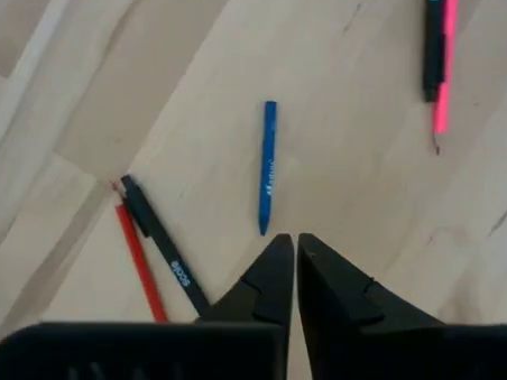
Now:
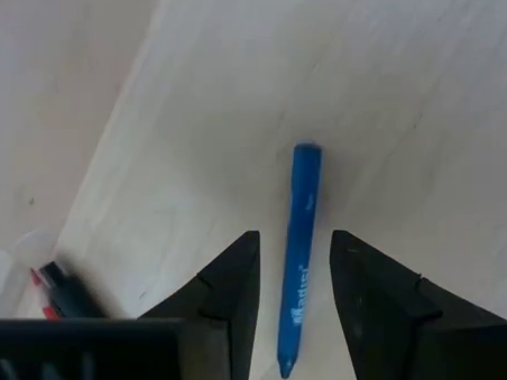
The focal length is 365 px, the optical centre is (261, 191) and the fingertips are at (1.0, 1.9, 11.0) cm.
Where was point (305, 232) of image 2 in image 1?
[271, 143]
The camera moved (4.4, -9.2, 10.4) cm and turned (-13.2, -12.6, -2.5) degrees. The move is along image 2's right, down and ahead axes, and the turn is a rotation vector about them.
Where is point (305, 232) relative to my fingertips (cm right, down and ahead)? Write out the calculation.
Match in image 1: (271, 143)
Lens distortion: small
Without the rotation = (271, 143) rotated by (13.2, 12.6, 2.5) degrees = (361, 52)
Shift in y = 52 - 232 = -180 px
Pixels from centre = 52 - 191 = -139 px
Depth = (focal length * move down - pixels from centre * move ahead) / shift = (365 * (-9.2) - (-139) * 10.4) / (-180) = (-3358 - (-1445.6)) / (-180) = -1912.4 / (-180) = 10.6 cm
Right of the camera = (x - centre x) * depth / focal length = (305 - 261) * 10.6 / 365 = 1.3 cm
Down from the camera = (y - centre y) * depth / focal length = (232 - 191) * 10.6 / 365 = 1.2 cm
Offset = (right, down, depth) - fingertips = (1.3, 1.2, 10.6) - (1.0, 1.9, 11.0) = (0.3, -0.7, -0.4) cm
Between the fingers? yes
